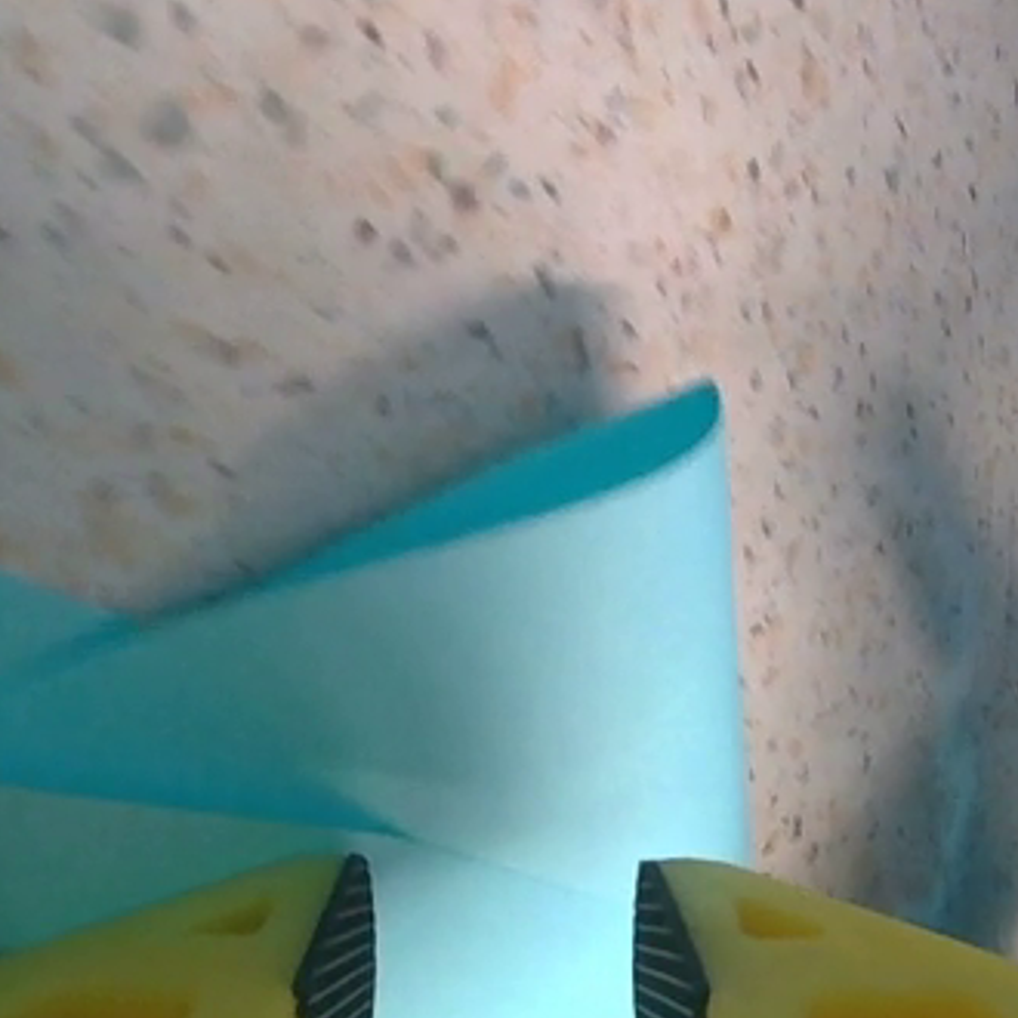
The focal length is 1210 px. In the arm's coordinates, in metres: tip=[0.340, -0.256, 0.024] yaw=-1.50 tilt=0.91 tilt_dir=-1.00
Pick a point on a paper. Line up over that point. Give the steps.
Paper: at (479, 695)
Where the gripper would land: (401, 876)
Gap right in the image ≈ 0.007 m
Gap up in the image ≈ 0.015 m
Image right, in the arm's axes = (cos(yaw), sin(yaw)) = (cos(-1.50), sin(-1.50)) = (0.071, -0.997)
Image up, in the arm's axes = (-sin(yaw), cos(yaw)) = (0.997, 0.071)
Move = gap right × image right + gap up × image up = 0.007 × (0.071, -0.997) + 0.015 × (0.997, 0.071) = (0.015, -0.006) m
Goal = tip + move = (0.340, -0.256) + (0.015, -0.006) = (0.355, -0.262) m
Length of the move = √(0.015² + (-0.006)²) = 0.016 m
Lined up before moving (within 0.02 m)? 0.016 < 0.02, so yes
